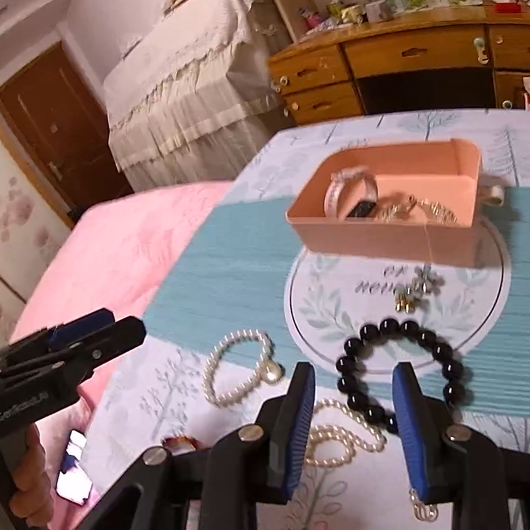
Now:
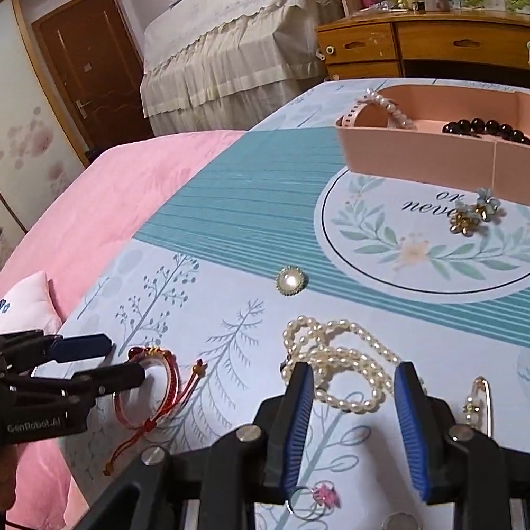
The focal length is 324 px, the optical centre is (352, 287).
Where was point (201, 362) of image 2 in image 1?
hidden
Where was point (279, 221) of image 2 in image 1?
[257, 313]
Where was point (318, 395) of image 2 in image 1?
[307, 463]
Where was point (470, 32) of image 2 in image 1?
[416, 40]
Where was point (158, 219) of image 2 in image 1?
[155, 310]
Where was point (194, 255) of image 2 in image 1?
[193, 349]
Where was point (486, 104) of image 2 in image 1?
[425, 160]
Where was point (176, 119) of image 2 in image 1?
[149, 168]
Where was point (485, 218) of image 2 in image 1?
[426, 291]
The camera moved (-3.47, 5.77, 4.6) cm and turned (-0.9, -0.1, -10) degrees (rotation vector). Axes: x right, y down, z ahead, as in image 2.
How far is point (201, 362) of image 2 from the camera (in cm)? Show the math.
In image 1: hidden, so can't triangulate
Depth by eye ≈ 18.5 cm
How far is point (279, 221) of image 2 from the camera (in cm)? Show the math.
In image 1: (257, 313)
Lens distortion: small
With the camera's turn undone = (257, 313) rotated by (0.9, 0.1, 10) degrees = (255, 291)
Shift in y = 291 - 221 = 70 px
Pixels from centre = 291 - 287 = 4 px
Depth = (focal length * move down - pixels from centre * move ahead) / shift = (324 * 5.77 - 4 * 4.6) / 70 = (1869.48 - 18.4) / 70 = 1851.08 / 70 = 26.4 cm
